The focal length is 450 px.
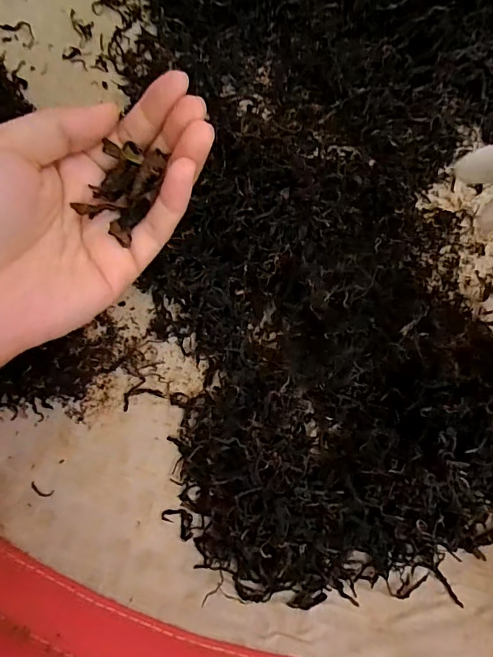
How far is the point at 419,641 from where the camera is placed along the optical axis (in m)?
0.227

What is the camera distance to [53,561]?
0.234m

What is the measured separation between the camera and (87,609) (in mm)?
222

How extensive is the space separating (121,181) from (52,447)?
15.8cm

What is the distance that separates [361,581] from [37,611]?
0.546 feet

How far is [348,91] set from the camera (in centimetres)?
27.8

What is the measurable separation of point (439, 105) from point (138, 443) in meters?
0.281

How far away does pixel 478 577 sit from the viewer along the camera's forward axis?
0.805ft

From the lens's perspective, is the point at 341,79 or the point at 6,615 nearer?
the point at 6,615

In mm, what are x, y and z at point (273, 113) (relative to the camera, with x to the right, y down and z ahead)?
(17, -140, 290)

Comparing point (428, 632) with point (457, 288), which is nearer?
point (428, 632)

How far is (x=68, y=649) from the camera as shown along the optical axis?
20.8cm

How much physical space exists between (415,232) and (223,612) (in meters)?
0.240

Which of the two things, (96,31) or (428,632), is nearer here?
(428,632)

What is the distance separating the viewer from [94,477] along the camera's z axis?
0.835ft

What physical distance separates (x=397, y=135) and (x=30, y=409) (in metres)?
0.280

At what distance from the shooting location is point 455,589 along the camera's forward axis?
24.2cm

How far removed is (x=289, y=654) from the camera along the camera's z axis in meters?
0.219

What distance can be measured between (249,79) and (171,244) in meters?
0.129

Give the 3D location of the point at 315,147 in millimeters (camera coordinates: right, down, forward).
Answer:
(44, -116, 284)

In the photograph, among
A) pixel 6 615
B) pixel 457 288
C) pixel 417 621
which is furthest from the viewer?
pixel 457 288

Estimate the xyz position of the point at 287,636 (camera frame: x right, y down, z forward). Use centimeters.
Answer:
(2.1, 15.5, 22.4)

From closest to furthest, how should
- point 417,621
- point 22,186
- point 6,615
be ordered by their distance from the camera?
point 22,186 → point 6,615 → point 417,621
